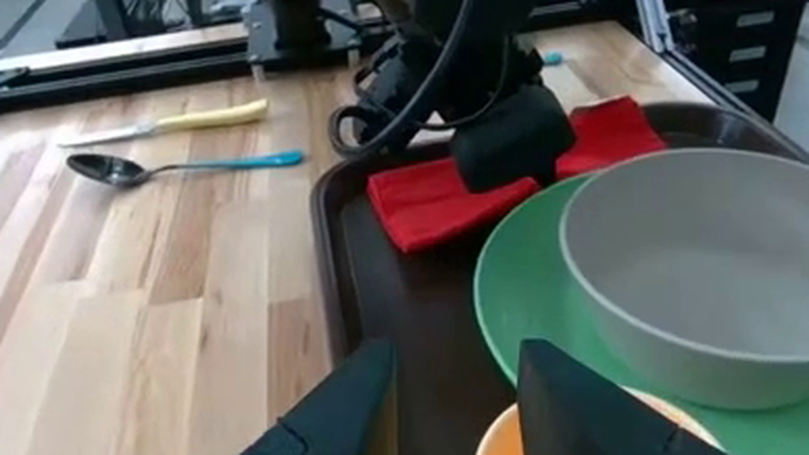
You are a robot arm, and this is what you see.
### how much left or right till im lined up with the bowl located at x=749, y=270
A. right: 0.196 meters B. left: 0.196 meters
A

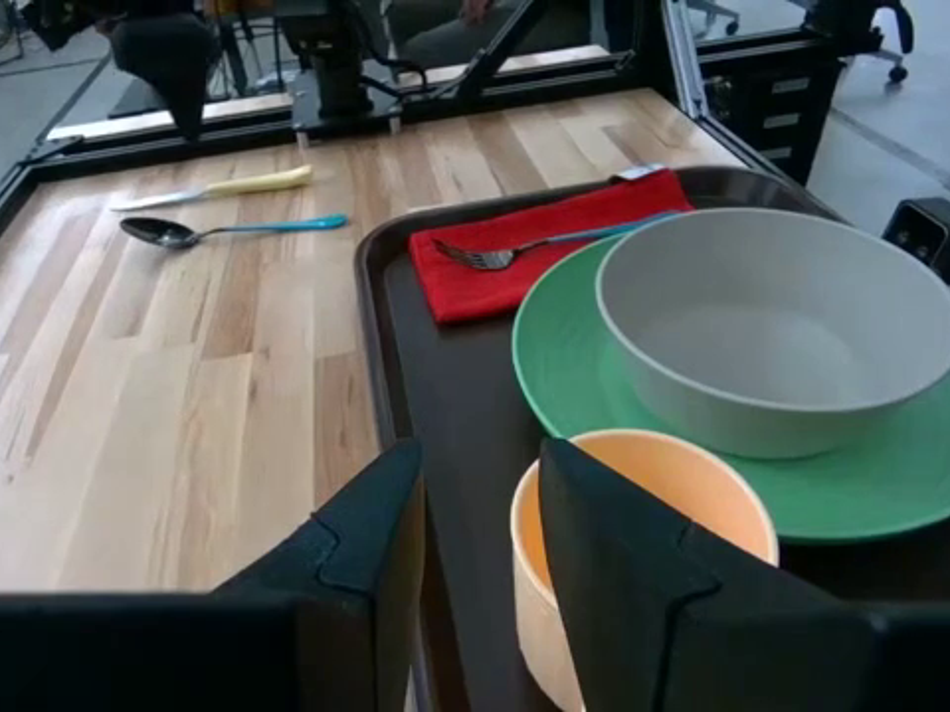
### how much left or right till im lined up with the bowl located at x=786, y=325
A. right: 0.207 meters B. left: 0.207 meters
A

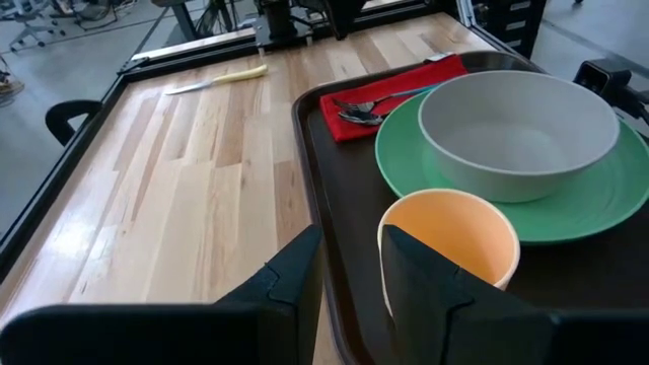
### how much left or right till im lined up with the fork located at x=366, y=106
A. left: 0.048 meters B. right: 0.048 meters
B

